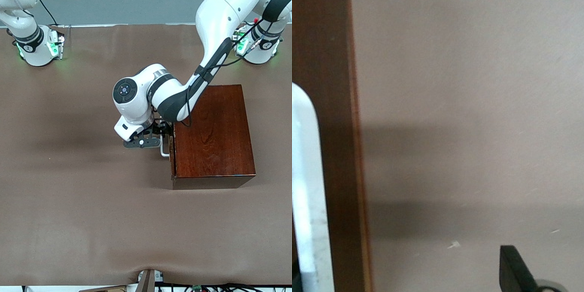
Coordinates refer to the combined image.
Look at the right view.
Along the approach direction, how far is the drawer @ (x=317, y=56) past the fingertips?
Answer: 4.3 cm
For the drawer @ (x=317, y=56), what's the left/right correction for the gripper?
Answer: 6.7 cm left
